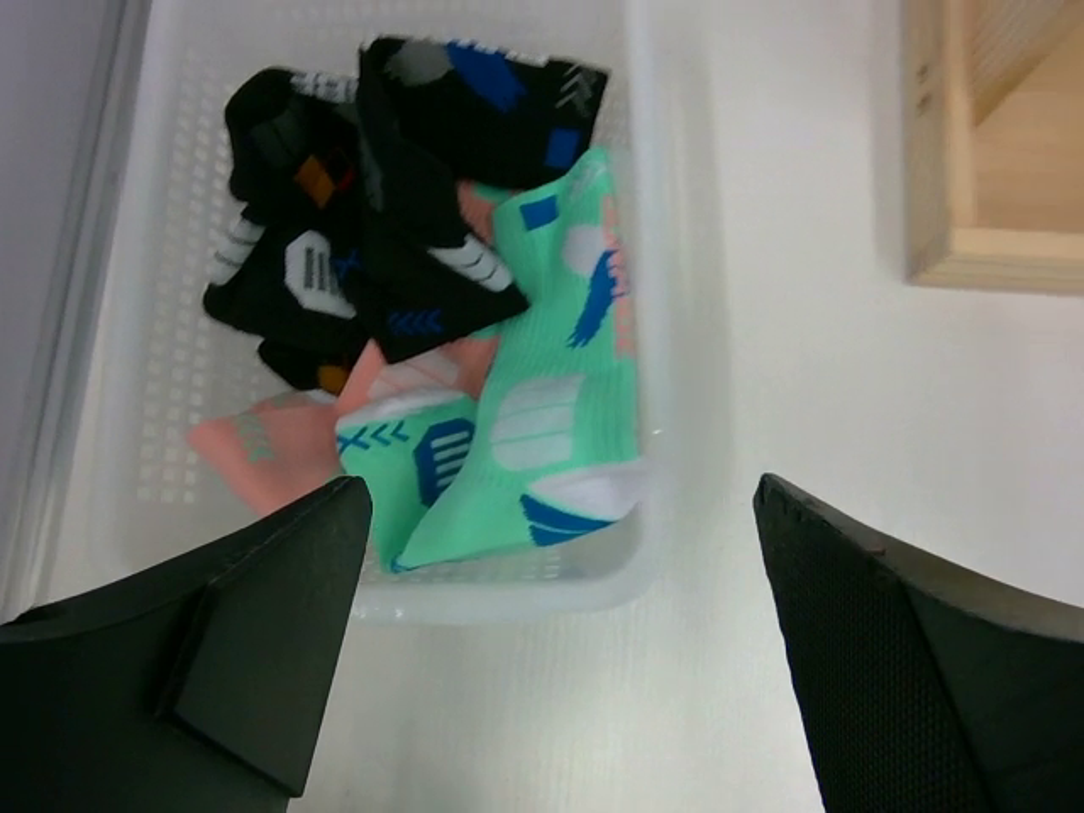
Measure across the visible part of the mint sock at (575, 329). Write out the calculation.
True size ≈ 18.4 cm
Edges: (513, 548), (613, 196)
Size in pixels = √((613 − 513)² + (548 − 196)²) = 366 px
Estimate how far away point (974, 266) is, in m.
0.375
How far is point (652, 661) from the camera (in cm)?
37.3
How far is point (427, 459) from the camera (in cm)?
33.5
